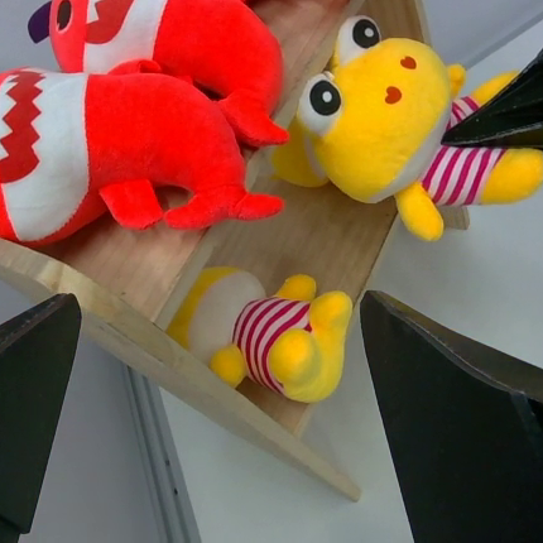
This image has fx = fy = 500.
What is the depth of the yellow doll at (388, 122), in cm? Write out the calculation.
Real span ~ 17.0 cm
Edges: (306, 87), (540, 186)
Span in pixels = sqrt((540 - 306)**2 + (186 - 87)**2) = 254 px
Distance from the camera = focal length * real span / span in pixels = 500 * 17.0 / 254 = 33.5 cm
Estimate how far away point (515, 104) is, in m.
0.336
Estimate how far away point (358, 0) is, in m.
0.370
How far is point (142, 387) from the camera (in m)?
0.832
